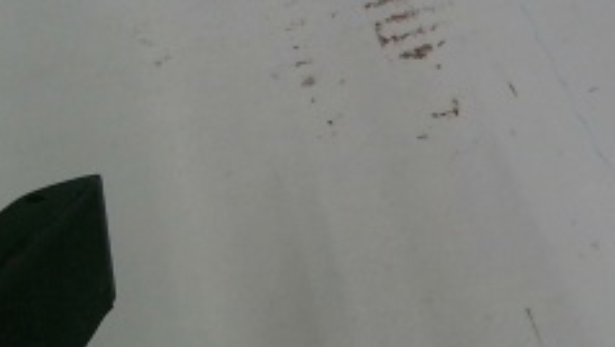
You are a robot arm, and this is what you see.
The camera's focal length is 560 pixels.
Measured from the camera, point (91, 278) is 9 cm away.
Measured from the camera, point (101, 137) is 24 cm away.
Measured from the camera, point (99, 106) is 25 cm away.
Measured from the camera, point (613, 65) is 27 cm away.
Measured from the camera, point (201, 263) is 22 cm away.
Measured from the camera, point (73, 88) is 25 cm away.
